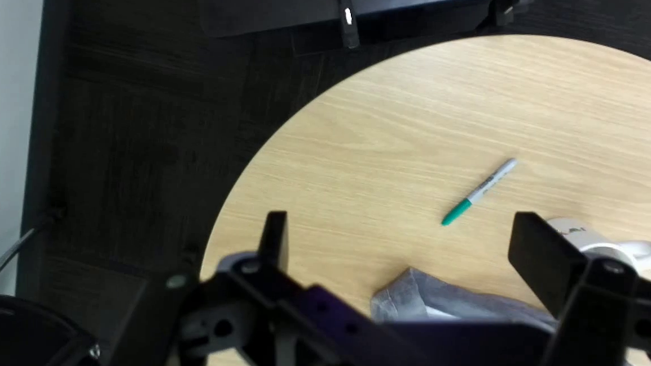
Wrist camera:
1. Depth estimate for the mug at pixel column 577, row 233, please.
[a] 535mm
[b] 806mm
[a]
2. dist the mug at pixel column 577, row 233 to the point at column 219, row 48?
[a] 1165mm
[b] 120mm
[c] 256mm
[d] 546mm
[a]
3. Next, the distance between the point at column 628, row 2 and the point at column 570, row 278.
[a] 980mm
[b] 1450mm
[b]
4. Find the real distance, not the image one, between the point at column 590, row 282 and the point at column 536, row 26.
[a] 401mm
[b] 1358mm
[c] 738mm
[d] 2499mm
[b]
5. Check which of the point at column 628, row 2 and the point at column 570, row 278 is farther from the camera.
[a] the point at column 570, row 278
[b] the point at column 628, row 2
[b]
6. Check which of the point at column 560, row 67 and the point at column 536, row 26 is farther from the camera.
[a] the point at column 560, row 67
[b] the point at column 536, row 26
[b]
